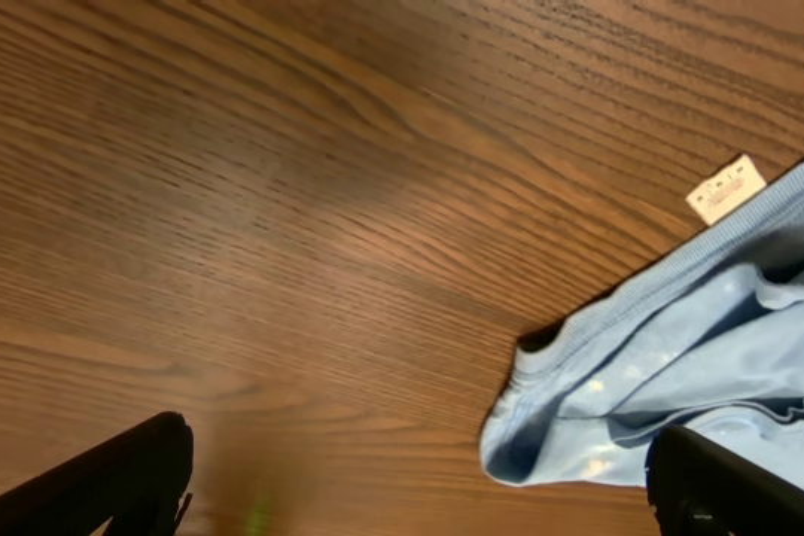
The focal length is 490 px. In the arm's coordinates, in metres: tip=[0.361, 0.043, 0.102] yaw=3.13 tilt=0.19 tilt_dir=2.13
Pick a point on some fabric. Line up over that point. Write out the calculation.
Fabric: pixel (737, 347)
Going straight down, the gripper lands at: (392, 190)
Error right in the image: about 0.167 m
Error up in the image: about -0.084 m
Image right, in the arm's axes = (cos(yaw), sin(yaw)) = (cos(3.13), sin(3.13)) = (-1.000, 0.012)
Image up, in the arm's axes = (-sin(yaw), cos(yaw)) = (-0.012, -1.000)
Move = error right * image right + error up * image up = 0.167 * (-1.000, 0.012) + (-0.084) * (-0.012, -1.000) = (-0.166, 0.086) m
Target = tip + move = (0.361, 0.043) + (-0.166, 0.086) = (0.195, 0.129) m
Distance to move = sqrt((-0.166)^2 + 0.086^2) = 0.187 m
Lined up already (within 0.02 m)? 0.187 >= 0.02, so no
